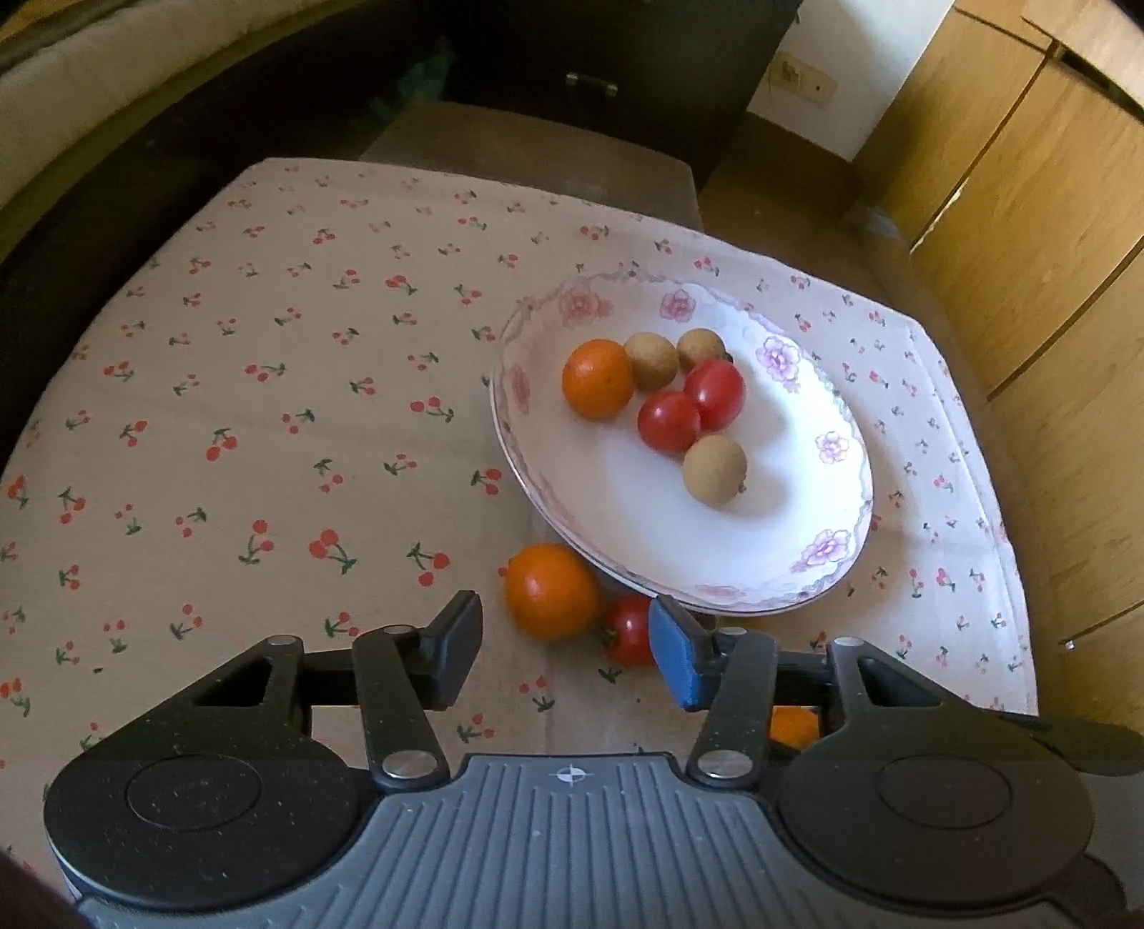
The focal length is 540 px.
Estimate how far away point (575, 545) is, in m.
0.17
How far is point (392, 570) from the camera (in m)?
0.19
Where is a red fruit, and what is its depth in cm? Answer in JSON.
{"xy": [625, 620], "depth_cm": 17.7}
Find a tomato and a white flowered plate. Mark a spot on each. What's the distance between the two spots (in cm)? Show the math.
Tomato: pixel (669, 414), depth: about 22.3 cm
White flowered plate: pixel (788, 537), depth: about 22.8 cm
Gap in the image plane: about 7.8 cm
Depth gap = 22.8 - 22.3 = 0.5 cm
Total distance = sqrt(gap in the image plane^2 + depth gap^2) = sqrt(7.8^2 + 0.5^2) = 7.8 cm
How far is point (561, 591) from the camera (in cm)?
17.2
